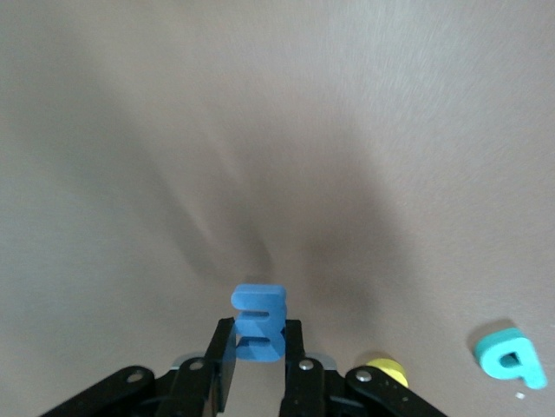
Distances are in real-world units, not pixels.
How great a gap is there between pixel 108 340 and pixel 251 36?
0.199 meters

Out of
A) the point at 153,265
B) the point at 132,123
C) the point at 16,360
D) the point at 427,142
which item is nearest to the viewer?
the point at 427,142

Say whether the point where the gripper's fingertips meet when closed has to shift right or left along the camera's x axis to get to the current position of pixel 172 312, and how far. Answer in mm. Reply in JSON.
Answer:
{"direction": "left", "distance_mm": 55}

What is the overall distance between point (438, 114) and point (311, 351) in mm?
140

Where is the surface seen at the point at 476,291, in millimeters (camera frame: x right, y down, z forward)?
(99, 40, 168)

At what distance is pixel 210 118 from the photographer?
0.167 m

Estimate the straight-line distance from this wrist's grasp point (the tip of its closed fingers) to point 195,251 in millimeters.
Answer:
60

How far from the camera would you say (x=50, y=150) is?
0.186 metres

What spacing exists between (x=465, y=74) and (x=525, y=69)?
0.078ft

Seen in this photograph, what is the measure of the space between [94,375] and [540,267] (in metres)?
0.272

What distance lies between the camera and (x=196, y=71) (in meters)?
0.163

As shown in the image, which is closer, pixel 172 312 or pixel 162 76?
pixel 162 76

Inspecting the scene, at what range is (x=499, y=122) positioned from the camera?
0.147m

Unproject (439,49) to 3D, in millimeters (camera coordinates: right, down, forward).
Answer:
(69, -70, 144)

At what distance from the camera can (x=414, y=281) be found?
172 mm

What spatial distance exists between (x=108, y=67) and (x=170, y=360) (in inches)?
6.82

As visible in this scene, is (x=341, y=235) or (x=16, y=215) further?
(x=16, y=215)

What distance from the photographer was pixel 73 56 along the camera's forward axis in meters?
0.170

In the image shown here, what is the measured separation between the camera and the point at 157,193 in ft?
0.599

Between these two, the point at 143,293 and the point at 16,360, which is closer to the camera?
the point at 143,293

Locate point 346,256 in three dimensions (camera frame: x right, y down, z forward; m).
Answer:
(0.034, 0.023, 0.174)

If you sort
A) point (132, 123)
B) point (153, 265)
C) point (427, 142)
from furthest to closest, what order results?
1. point (153, 265)
2. point (132, 123)
3. point (427, 142)

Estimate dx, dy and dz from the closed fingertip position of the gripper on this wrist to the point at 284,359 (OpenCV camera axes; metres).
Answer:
(0.013, 0.024, 0.032)

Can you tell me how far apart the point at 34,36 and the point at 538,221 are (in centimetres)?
26.4

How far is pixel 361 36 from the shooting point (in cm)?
14.7

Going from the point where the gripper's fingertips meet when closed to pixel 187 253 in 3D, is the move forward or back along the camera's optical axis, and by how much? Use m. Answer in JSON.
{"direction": "forward", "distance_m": 0.025}

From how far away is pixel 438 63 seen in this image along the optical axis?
5.72 inches
